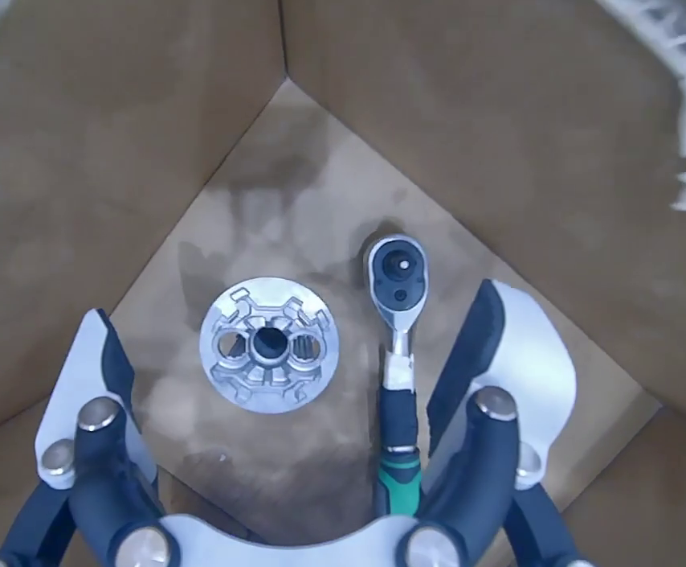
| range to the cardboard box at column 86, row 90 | 8.5 centimetres |
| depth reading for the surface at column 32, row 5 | 6.0 centimetres |
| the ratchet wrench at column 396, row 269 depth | 19.5 centimetres |
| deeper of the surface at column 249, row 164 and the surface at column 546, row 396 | the surface at column 249, row 164 |
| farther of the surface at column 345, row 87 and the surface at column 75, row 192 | the surface at column 345, row 87 |
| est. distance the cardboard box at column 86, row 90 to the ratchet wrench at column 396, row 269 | 14.6 centimetres |
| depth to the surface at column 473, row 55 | 9.3 centimetres |
